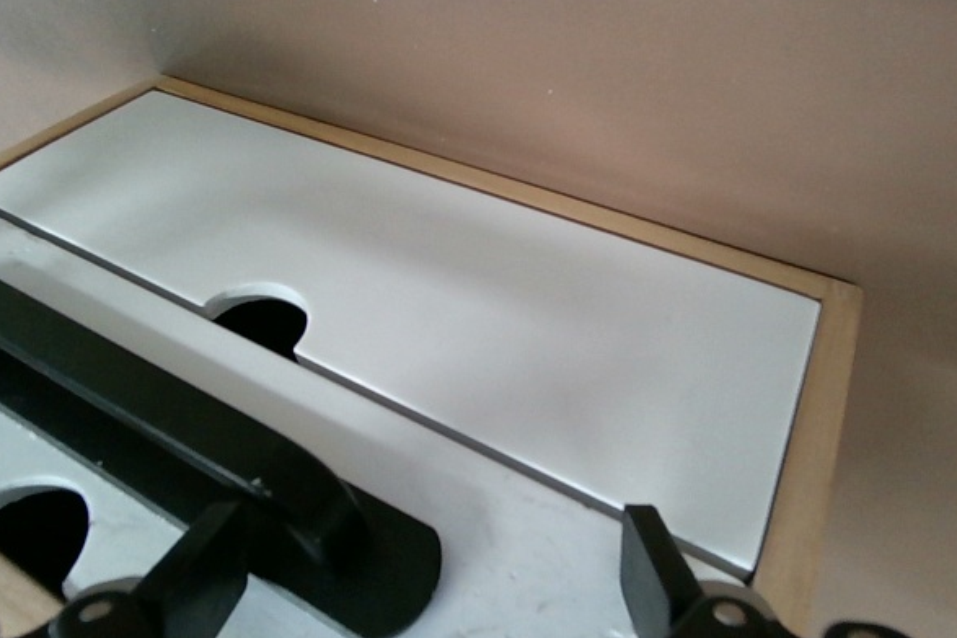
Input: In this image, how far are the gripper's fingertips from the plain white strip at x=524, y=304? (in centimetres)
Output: 7.2 centimetres
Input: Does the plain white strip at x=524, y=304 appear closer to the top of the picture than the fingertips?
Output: yes
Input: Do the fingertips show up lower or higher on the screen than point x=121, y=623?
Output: higher
